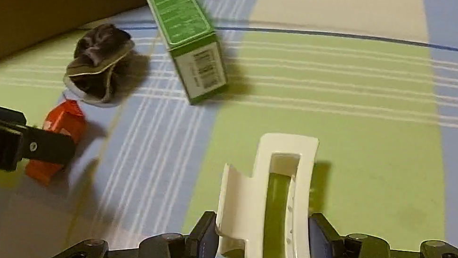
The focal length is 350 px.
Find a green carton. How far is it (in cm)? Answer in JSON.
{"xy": [189, 37], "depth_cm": 19.8}
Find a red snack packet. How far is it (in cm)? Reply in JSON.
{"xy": [66, 118], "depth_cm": 21.1}
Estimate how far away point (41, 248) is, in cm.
19.2
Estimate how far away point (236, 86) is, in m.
0.24
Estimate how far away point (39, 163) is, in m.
0.20
